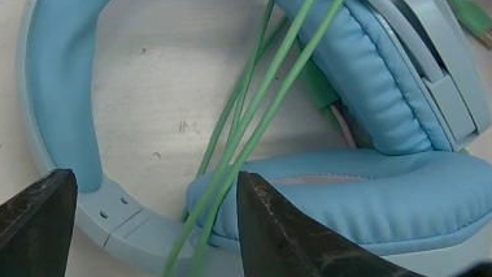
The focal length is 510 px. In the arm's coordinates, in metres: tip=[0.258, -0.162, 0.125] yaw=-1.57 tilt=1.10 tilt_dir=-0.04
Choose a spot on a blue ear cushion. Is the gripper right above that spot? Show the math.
Blue ear cushion: at (356, 55)
Where the gripper would land: (146, 204)
Error right in the picture ~ 0.074 m
Error up in the picture ~ 0.050 m
Picture right, in the arm's axes = (cos(yaw), sin(yaw)) = (cos(-1.57), sin(-1.57)) = (0.001, -1.000)
Picture up, in the arm's axes = (-sin(yaw), cos(yaw)) = (1.000, 0.001)
Move = error right * picture right + error up * picture up = 0.074 * (0.001, -1.000) + 0.050 * (1.000, 0.001) = (0.050, -0.074) m
Target = tip + move = (0.258, -0.162) + (0.050, -0.074) = (0.308, -0.236) m
Length of the move = sqrt(0.050**2 + (-0.074)**2) = 0.089 m
Lined up (within 0.02 m)? 0.089 >= 0.02, so no
